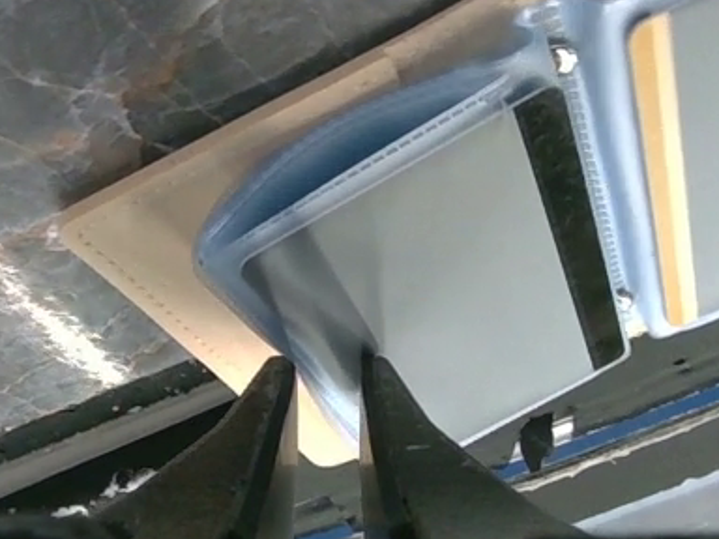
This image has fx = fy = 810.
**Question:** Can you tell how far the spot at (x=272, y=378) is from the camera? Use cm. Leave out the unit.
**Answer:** 13.0

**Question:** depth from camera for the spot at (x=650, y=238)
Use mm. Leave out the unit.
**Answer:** 152

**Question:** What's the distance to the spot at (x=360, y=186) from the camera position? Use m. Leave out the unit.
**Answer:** 0.126

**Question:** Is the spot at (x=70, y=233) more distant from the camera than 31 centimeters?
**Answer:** No

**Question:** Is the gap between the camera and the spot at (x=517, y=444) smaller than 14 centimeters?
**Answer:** No

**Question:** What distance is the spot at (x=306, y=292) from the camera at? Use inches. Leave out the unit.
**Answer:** 5.4

